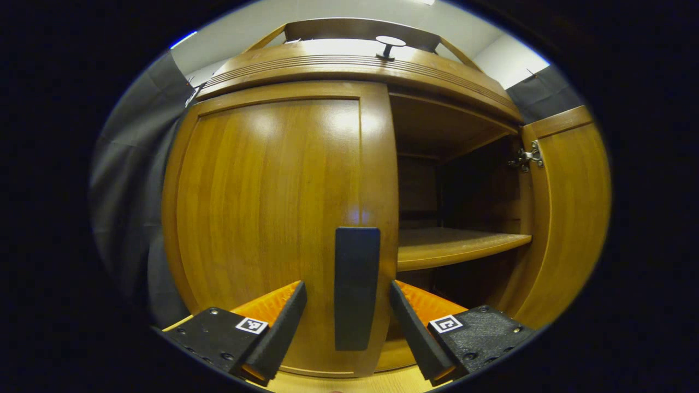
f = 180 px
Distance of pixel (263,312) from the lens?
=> It's about 7.8 cm away.
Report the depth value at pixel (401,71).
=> Approximately 15.2 cm.
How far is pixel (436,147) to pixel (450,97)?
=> Approximately 20.5 cm.
